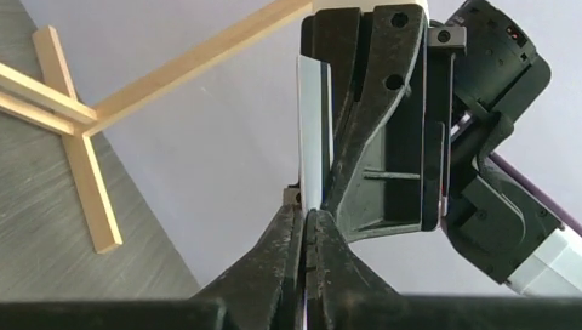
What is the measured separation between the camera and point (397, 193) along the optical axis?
0.751 feet

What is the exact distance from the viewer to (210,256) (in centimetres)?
70.1

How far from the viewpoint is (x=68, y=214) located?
0.50 meters

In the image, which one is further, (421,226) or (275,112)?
(275,112)

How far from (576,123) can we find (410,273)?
0.28 metres

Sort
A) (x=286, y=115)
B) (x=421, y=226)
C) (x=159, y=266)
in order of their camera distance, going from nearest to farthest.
(x=421, y=226) → (x=159, y=266) → (x=286, y=115)

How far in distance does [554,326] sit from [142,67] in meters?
0.66

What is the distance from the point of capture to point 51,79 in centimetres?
57.3

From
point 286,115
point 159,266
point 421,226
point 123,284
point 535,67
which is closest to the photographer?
point 421,226

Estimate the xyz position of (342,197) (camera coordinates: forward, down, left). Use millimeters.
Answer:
(170, 10, -17)

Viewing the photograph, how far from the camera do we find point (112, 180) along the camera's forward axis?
61.0cm

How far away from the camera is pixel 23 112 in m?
0.48

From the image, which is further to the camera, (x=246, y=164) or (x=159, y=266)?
(x=246, y=164)

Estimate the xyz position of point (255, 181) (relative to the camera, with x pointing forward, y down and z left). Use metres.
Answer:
(0.679, 0.021, 0.045)

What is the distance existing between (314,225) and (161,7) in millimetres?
567

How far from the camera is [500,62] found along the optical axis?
11.74 inches

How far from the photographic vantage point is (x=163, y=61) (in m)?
0.65

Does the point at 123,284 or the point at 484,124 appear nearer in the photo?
the point at 484,124

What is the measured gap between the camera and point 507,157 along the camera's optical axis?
639 millimetres

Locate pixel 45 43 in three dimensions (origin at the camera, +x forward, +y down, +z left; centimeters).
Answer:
(58.8, -13.6, 27.2)

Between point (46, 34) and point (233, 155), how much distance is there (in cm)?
25.4

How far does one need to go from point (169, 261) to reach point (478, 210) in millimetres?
432

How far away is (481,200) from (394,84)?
131mm
